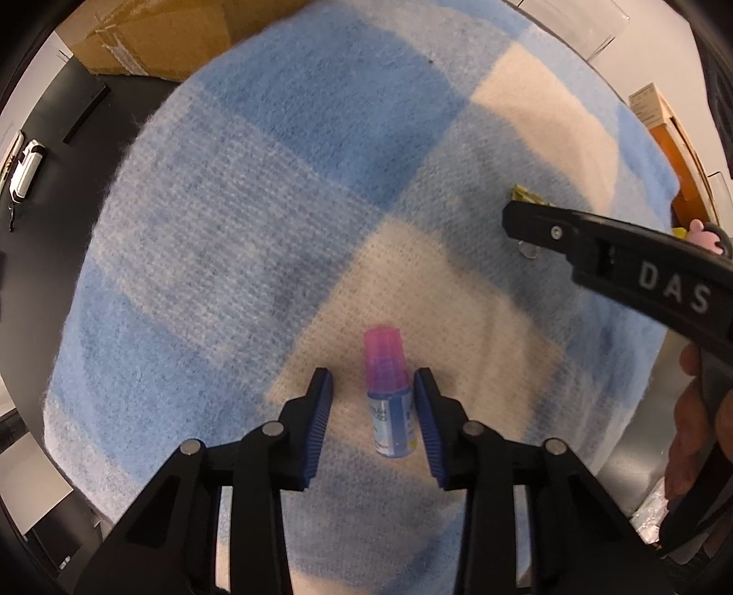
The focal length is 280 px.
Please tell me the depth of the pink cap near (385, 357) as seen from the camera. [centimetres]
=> 11.2
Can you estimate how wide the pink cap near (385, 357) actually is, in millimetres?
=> 16
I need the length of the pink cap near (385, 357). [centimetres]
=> 2.7
